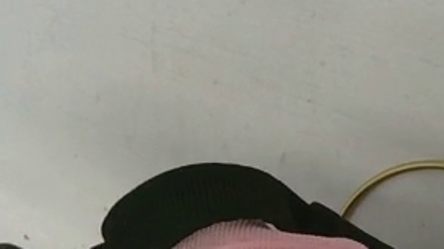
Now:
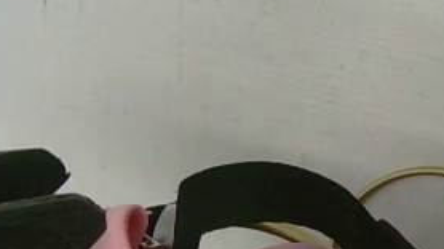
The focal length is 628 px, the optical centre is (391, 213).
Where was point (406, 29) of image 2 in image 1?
[392, 27]
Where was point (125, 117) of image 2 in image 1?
[97, 105]
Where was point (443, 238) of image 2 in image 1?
out of view
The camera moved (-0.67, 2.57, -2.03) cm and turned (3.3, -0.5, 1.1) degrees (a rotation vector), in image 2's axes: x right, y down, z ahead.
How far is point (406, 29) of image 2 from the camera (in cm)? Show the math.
In image 1: (392, 27)
Lens distortion: small
With the camera's turn undone = (392, 27) rotated by (-3.3, 0.5, -1.1) degrees = (394, 66)
Shift in y = 66 - 29 = 37 px
Pixels from centre = 66 - 213 = -147 px
Depth = (focal length · move down - pixels from centre · move ahead) / shift = (628 · 2.57 - (-147) · (-2.03)) / 37 = (1613.96 - 298.41) / 37 = 1315.55 / 37 = 35.6 cm
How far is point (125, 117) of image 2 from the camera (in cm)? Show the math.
In image 1: (97, 105)
Lens distortion: small
With the camera's turn undone = (97, 105) rotated by (-3.3, 0.5, -1.1) degrees = (104, 148)
Shift in y = 148 - 117 = 31 px
Pixels from centre = 148 - 213 = -65 px
Depth = (focal length · move down - pixels from centre · move ahead) / shift = (628 · 2.57 - (-65) · (-2.03)) / 31 = (1613.96 - 131.95) / 31 = 1482.01 / 31 = 47.8 cm
